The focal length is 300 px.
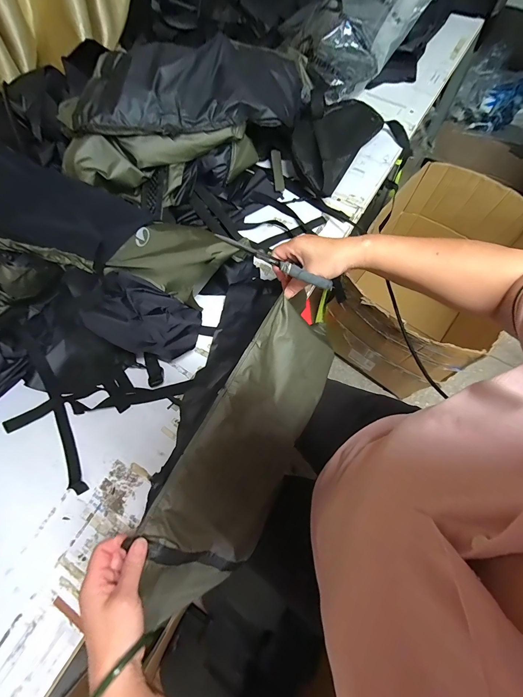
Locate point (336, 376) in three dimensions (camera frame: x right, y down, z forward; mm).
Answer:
(319, 120, 1263)

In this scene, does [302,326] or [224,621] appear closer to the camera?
[302,326]

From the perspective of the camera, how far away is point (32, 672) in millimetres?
379

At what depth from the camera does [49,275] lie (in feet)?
1.516

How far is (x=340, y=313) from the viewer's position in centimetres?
96.4

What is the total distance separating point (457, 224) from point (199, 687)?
1676mm

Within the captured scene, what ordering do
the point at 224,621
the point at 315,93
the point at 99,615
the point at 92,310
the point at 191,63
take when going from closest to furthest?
1. the point at 99,615
2. the point at 92,310
3. the point at 191,63
4. the point at 315,93
5. the point at 224,621

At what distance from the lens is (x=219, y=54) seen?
521mm

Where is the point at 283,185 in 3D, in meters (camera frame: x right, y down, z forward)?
(0.046, -0.349, 0.637)

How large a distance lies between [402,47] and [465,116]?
985mm

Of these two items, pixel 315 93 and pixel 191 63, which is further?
pixel 315 93

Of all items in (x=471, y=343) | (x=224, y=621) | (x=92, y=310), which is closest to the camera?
(x=92, y=310)

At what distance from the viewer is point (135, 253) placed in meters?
0.485

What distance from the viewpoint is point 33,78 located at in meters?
0.591

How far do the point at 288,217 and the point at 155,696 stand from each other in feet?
2.311

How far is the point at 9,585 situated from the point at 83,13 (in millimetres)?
1053

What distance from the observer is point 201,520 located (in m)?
0.374

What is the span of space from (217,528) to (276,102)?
2.331 feet

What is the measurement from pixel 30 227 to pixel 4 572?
49.2 centimetres

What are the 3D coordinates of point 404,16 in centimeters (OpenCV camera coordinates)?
(31.2, -72.6, 65.0)

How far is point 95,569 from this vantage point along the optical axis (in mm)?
324

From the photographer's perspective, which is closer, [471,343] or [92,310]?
[92,310]

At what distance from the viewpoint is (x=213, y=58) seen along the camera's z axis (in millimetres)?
519
